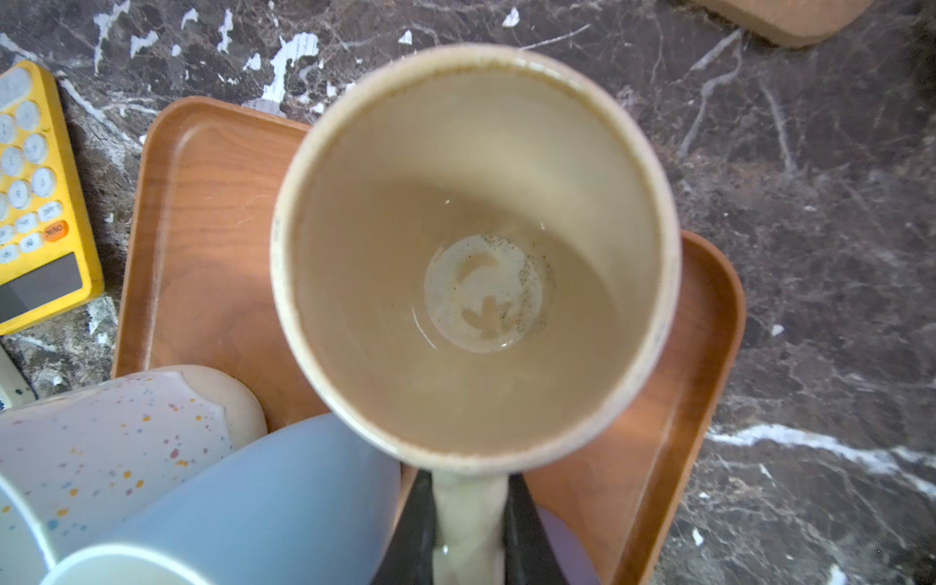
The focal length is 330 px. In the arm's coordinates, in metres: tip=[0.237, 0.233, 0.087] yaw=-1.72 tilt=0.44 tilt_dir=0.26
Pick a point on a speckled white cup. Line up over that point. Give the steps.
Speckled white cup: at (99, 447)
Going straight down, the gripper lands at: (489, 386)
Error right in the image ≈ -0.132 m
Error up in the image ≈ -0.003 m
Image right, in the arm's axes = (cos(yaw), sin(yaw)) = (cos(-1.72), sin(-1.72)) = (-0.149, -0.989)
Image up, in the arm's axes = (-sin(yaw), cos(yaw)) = (0.989, -0.149)
Move = error right × image right + error up × image up = -0.132 × (-0.149, -0.989) + (-0.003) × (0.989, -0.149) = (0.017, 0.131) m
Target = tip + move = (0.237, 0.233) + (0.017, 0.131) = (0.254, 0.364) m
Distance to move = √(0.017² + 0.131²) = 0.132 m
Lined up before moving (within 0.02 m)? 0.132 ≥ 0.02, so no
